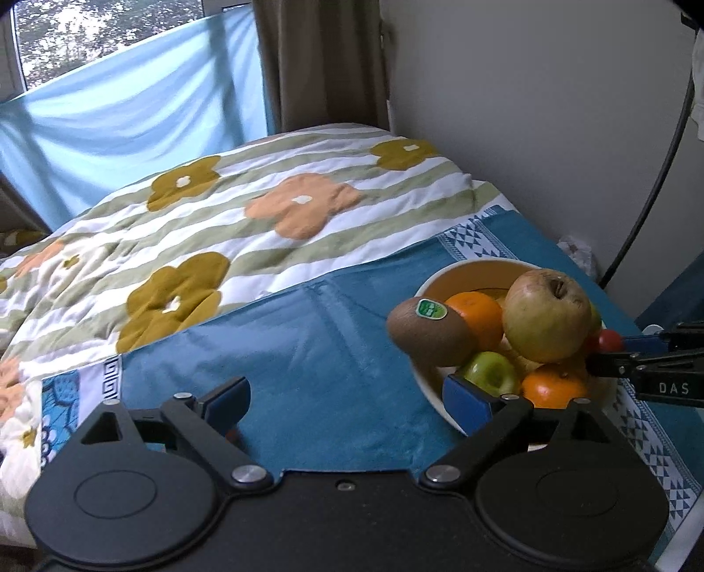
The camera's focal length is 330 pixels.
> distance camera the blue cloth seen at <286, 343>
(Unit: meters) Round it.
0.29 m
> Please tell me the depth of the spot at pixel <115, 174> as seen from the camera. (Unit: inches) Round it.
43 in
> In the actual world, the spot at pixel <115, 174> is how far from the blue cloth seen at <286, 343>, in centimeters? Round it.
140 cm
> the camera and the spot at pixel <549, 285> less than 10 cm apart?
no
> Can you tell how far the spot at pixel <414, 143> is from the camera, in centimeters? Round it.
98 cm
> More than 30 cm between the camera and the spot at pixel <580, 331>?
no
